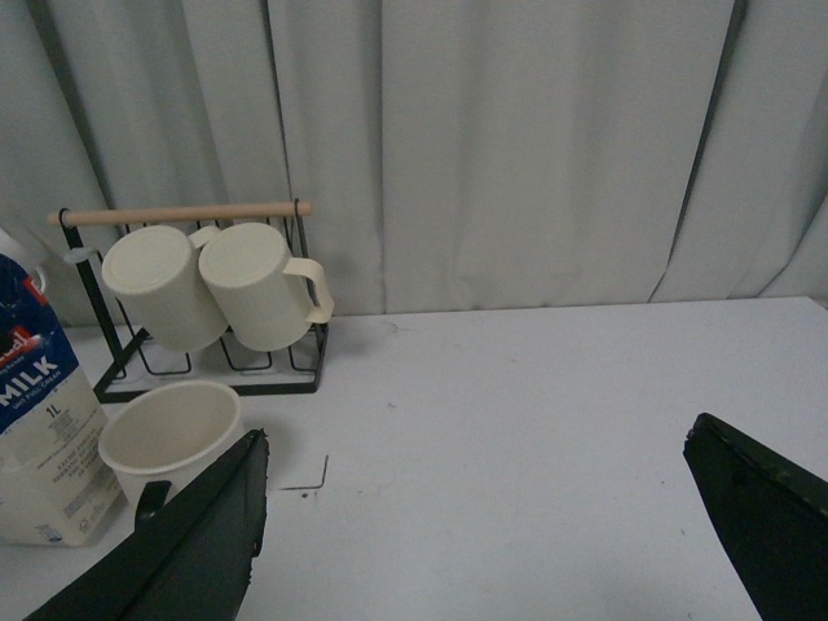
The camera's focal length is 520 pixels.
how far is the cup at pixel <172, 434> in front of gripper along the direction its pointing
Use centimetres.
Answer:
Approx. 23 cm
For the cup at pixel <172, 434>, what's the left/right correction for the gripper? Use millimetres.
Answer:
201 mm to the left
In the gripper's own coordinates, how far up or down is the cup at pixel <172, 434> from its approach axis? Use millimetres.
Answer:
215 mm down
